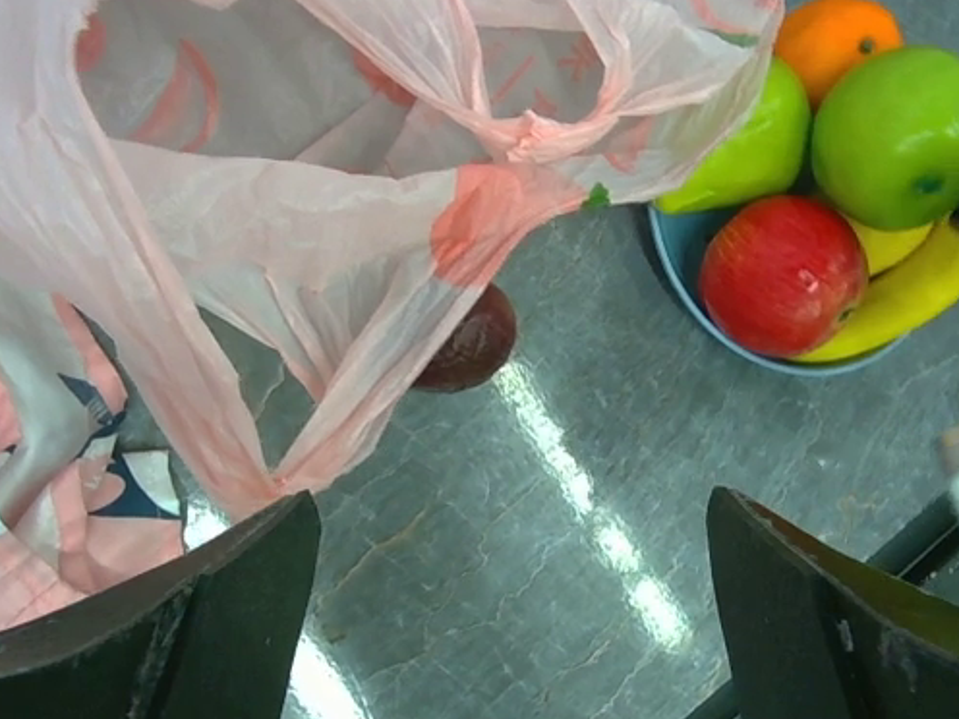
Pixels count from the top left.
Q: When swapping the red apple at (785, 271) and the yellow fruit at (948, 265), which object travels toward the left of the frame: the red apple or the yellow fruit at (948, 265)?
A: the yellow fruit
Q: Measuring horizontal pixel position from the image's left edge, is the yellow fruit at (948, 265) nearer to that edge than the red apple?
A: no
